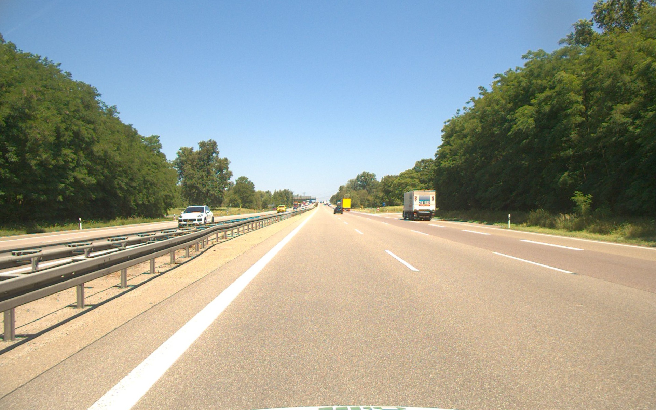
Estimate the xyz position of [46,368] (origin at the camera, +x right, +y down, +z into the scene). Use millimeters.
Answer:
(-2692, 1498, 5189)

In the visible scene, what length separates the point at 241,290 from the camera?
395 inches

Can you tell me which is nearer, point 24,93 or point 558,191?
point 24,93

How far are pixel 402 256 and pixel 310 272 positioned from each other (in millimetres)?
5041

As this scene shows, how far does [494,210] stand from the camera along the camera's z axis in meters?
62.6

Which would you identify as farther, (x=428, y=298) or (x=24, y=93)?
(x=24, y=93)

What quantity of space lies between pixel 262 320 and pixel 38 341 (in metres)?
2.64

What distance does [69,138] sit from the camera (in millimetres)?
53640

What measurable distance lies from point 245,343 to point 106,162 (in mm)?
69263

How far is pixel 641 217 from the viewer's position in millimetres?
38936

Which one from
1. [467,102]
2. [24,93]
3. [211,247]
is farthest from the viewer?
[467,102]

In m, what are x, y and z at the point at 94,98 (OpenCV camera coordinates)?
(-28.42, -11.71, 65.49)

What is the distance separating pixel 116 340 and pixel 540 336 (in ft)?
16.3

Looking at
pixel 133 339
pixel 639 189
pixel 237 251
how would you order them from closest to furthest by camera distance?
pixel 133 339 < pixel 237 251 < pixel 639 189

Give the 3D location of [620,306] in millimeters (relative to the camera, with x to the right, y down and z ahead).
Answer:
(4500, 1571, 8631)

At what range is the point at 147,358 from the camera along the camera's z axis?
18.1 ft

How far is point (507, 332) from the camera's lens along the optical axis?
681 cm

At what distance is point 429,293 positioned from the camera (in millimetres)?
9832

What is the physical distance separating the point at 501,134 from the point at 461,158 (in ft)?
43.3

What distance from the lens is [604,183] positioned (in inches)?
1645

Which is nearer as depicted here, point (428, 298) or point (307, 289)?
point (428, 298)

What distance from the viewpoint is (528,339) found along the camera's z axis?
6.51m

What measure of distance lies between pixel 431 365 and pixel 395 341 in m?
0.97
